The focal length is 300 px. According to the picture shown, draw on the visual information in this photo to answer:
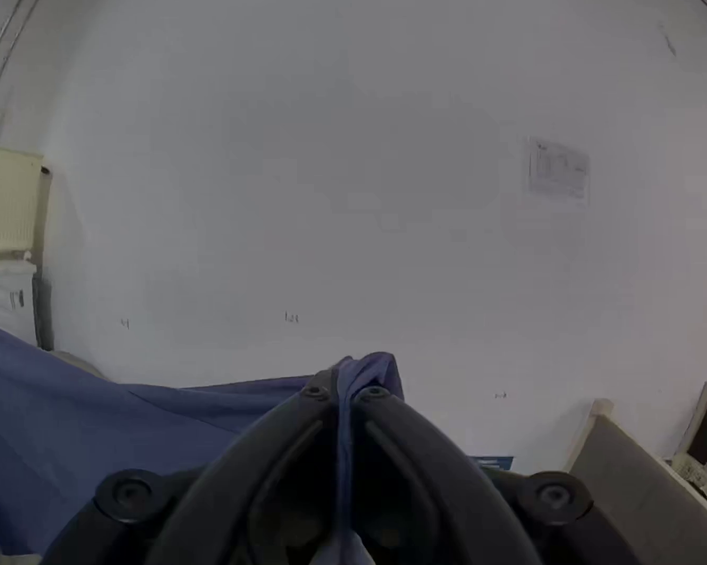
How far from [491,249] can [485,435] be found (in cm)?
56.0

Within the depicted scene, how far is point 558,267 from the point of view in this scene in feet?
2.366

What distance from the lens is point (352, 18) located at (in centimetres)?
68.0

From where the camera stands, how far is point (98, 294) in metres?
0.872

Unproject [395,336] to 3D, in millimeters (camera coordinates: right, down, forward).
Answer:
(112, 144, 783)

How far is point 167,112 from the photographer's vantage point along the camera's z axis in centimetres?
77.0

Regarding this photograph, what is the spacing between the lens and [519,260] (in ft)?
2.399

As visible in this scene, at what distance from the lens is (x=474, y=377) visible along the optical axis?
0.776 meters

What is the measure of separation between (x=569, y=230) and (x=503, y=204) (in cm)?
22.7

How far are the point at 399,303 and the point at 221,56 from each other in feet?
3.176

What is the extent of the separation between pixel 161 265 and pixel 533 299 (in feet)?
3.664

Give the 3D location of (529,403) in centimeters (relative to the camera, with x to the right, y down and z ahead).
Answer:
(52.8, 38.2, 76.8)

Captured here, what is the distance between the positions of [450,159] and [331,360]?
0.628m

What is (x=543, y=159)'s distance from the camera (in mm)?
690

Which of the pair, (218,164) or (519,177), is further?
(218,164)

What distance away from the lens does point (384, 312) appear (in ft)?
2.555

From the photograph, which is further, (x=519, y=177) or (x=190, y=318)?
(x=190, y=318)

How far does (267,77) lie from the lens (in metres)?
0.729

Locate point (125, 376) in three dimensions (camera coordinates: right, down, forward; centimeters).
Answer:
(-84.9, 38.7, 88.9)

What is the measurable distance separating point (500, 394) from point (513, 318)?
0.229 m
